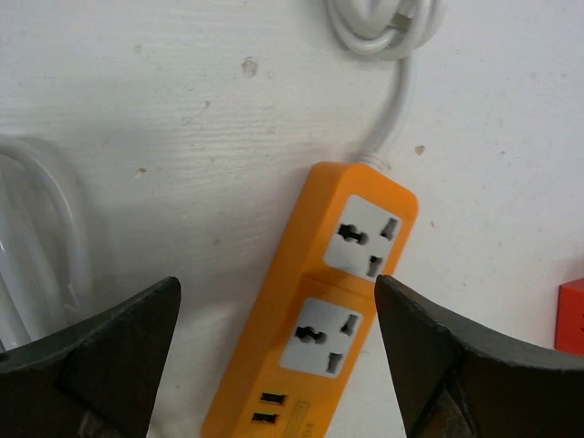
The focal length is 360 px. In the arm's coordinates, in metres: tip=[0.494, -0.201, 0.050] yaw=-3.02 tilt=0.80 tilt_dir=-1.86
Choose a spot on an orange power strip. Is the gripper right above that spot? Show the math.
Orange power strip: at (353, 216)
Going straight down, the gripper lands at: (257, 264)
Gap right in the image ~ 0.036 m
Gap up in the image ~ 0.025 m
Image right, in the arm's axes = (cos(yaw), sin(yaw)) = (cos(-3.02), sin(-3.02)) = (-0.993, -0.121)
Image up, in the arm's axes = (-sin(yaw), cos(yaw)) = (0.121, -0.993)
Move = gap right * image right + gap up * image up = 0.036 * (-0.993, -0.121) + 0.025 * (0.121, -0.993) = (-0.033, -0.029) m
Goal = tip + move = (0.494, -0.201) + (-0.033, -0.029) = (0.461, -0.230) m
Distance to move = sqrt((-0.033)**2 + (-0.029)**2) = 0.044 m
Lined up (within 0.02 m)? 0.044 >= 0.02, so no
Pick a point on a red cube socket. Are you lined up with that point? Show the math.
Red cube socket: at (570, 301)
Going straight down, the gripper lands at: (257, 264)
Gap right in the image ~ 0.253 m
Gap up in the image ~ -0.053 m
Image right, in the arm's axes = (cos(yaw), sin(yaw)) = (cos(-3.02), sin(-3.02)) = (-0.993, -0.121)
Image up, in the arm's axes = (-sin(yaw), cos(yaw)) = (0.121, -0.993)
Move = gap right * image right + gap up * image up = 0.253 * (-0.993, -0.121) + (-0.053) * (0.121, -0.993) = (-0.258, 0.022) m
Goal = tip + move = (0.494, -0.201) + (-0.258, 0.022) = (0.236, -0.179) m
Distance to move = sqrt((-0.258)**2 + 0.022**2) = 0.259 m
Lined up (within 0.02 m)? 0.259 >= 0.02, so no
